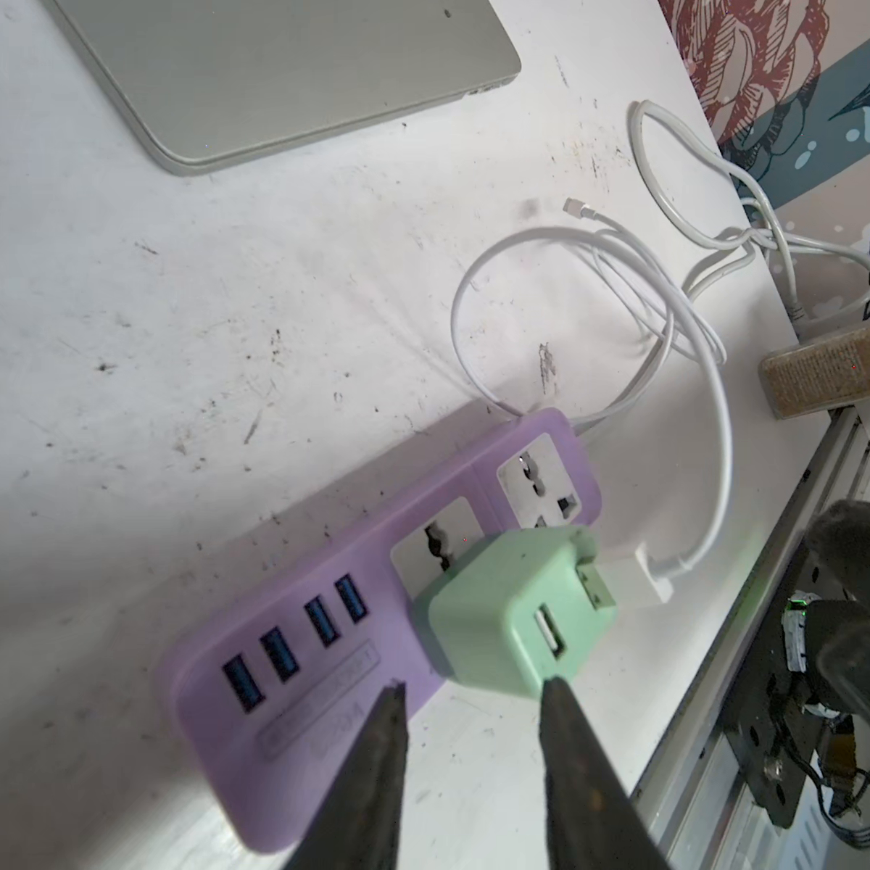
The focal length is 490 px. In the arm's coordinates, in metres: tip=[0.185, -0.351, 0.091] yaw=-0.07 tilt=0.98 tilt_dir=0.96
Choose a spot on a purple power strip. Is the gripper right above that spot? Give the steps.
Purple power strip: at (272, 750)
Spot straight below the gripper: (360, 675)
Error right in the picture ≈ -0.021 m
Error up in the picture ≈ -0.014 m
Picture right, in the arm's axes = (cos(yaw), sin(yaw)) = (cos(-0.07), sin(-0.07)) = (0.998, -0.070)
Picture up, in the arm's axes = (-sin(yaw), cos(yaw)) = (0.070, 0.998)
Move = error right · picture right + error up · picture up = -0.021 · (0.998, -0.070) + (-0.014) · (0.070, 0.998) = (-0.022, -0.013) m
New position = tip + move = (0.185, -0.351) + (-0.022, -0.013) = (0.163, -0.364) m
Length of the move = √((-0.022)² + (-0.013)²) = 0.026 m
Lined up (within 0.02 m)? 0.026 ≥ 0.02, so no
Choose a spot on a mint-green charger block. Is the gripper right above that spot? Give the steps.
Mint-green charger block: at (513, 618)
Spot straight below the gripper: (360, 675)
Error right in the picture ≈ 0.016 m
Error up in the picture ≈ 0.014 m
Picture right, in the arm's axes = (cos(yaw), sin(yaw)) = (cos(-0.07), sin(-0.07)) = (0.998, -0.070)
Picture up, in the arm's axes = (-sin(yaw), cos(yaw)) = (0.070, 0.998)
Move = error right · picture right + error up · picture up = 0.016 · (0.998, -0.070) + 0.014 · (0.070, 0.998) = (0.017, 0.013) m
New position = tip + move = (0.185, -0.351) + (0.017, 0.013) = (0.202, -0.338) m
Length of the move = √(0.017² + 0.013²) = 0.021 m
Lined up (within 0.02 m)? 0.021 ≥ 0.02, so no
